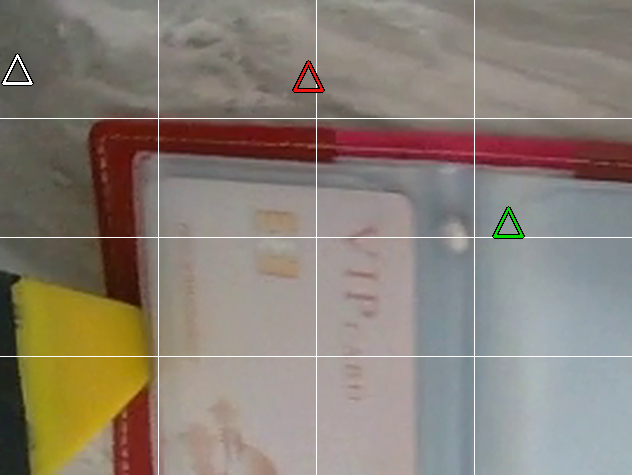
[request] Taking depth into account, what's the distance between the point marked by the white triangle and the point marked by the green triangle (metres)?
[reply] Taking depth into account, the point marked by the white triangle and the point marked by the green triangle are 0.116 metres apart.
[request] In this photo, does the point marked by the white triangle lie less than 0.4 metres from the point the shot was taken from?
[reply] Yes.
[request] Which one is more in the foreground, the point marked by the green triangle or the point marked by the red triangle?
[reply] Comparing the point marked by the green triangle with the point marked by the red triangle, the nearer to the camera is the point marked by the green triangle.
